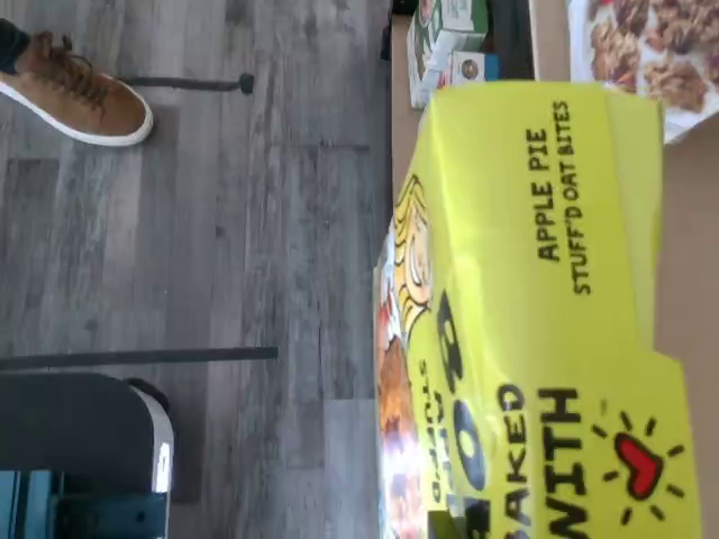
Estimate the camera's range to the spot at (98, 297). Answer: 1.029m
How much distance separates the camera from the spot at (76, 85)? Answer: 1.039m
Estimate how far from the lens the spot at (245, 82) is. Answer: 1.155m
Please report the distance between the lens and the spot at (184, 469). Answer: 0.968m
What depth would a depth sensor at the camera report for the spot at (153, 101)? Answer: 1.130m
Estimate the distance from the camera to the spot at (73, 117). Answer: 1.056m
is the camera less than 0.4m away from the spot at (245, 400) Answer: No
